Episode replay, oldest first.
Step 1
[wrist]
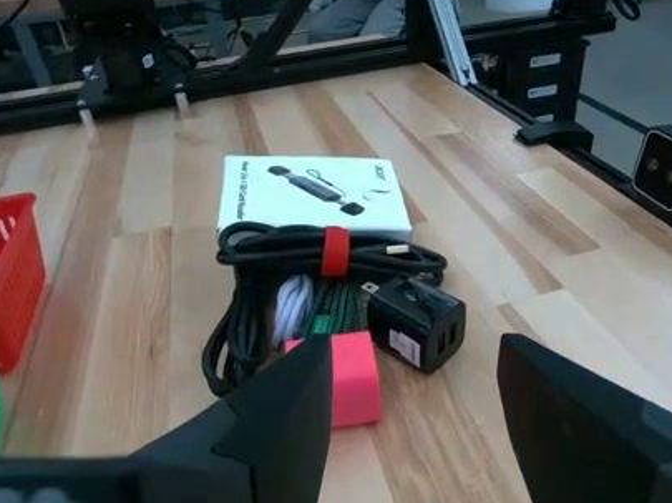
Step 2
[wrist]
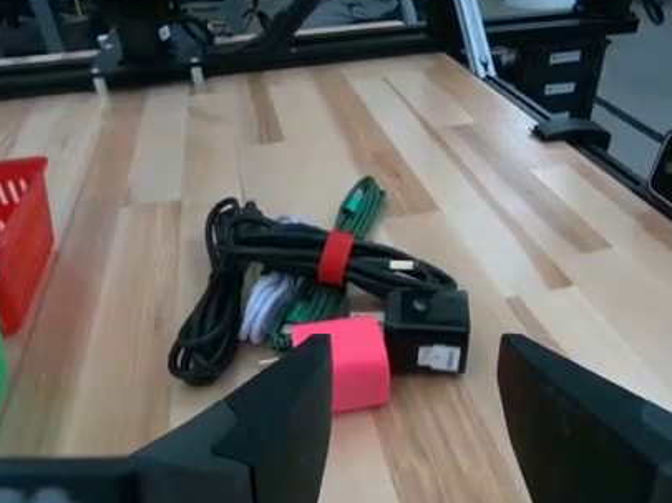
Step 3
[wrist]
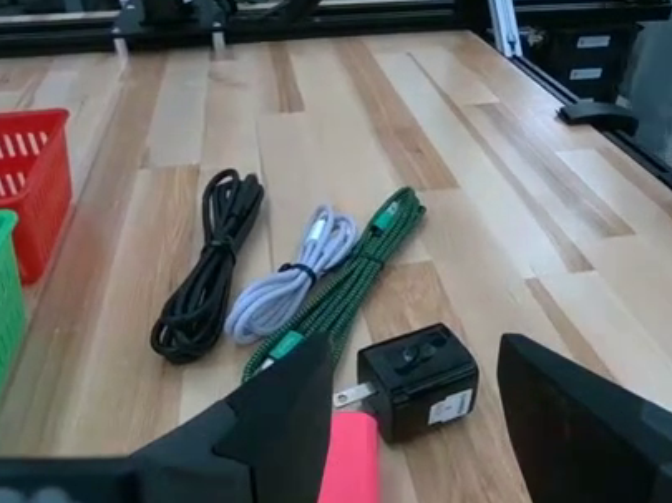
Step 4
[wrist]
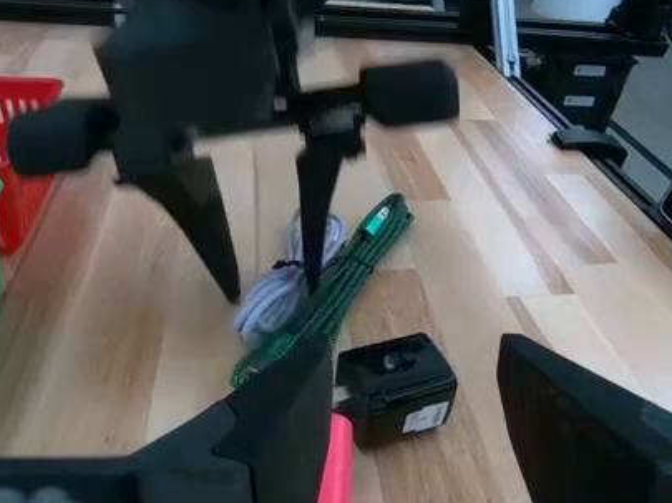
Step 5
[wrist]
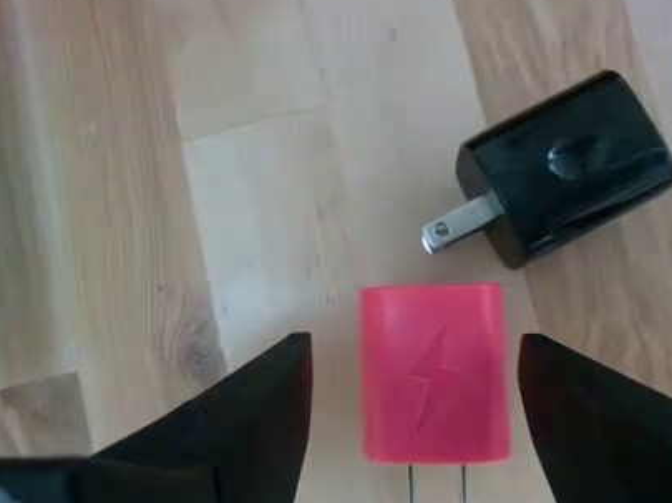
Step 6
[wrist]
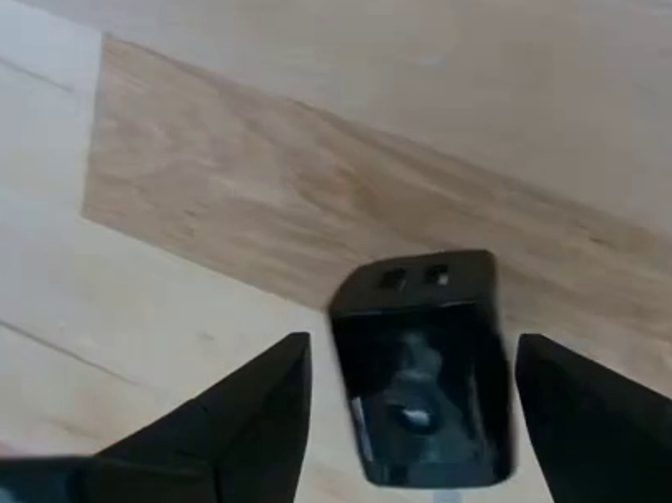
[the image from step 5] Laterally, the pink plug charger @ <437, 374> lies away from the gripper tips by 0.4 centimeters right.
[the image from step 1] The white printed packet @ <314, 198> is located 24.6 centimeters from the end effector's fingertips.
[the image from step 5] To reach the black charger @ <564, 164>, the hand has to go right.
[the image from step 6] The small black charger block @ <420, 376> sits 1.6 centimeters from the gripper's fingertips.
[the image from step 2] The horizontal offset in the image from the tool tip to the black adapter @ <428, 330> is 1.5 centimeters right.
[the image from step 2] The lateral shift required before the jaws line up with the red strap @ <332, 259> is 3.0 centimeters left.
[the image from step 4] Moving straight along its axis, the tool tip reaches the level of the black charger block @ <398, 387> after 7.9 centimeters.
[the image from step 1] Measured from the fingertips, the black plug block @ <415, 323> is 14.1 centimeters away.
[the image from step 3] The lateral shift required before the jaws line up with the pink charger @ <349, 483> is 1.7 centimeters left.
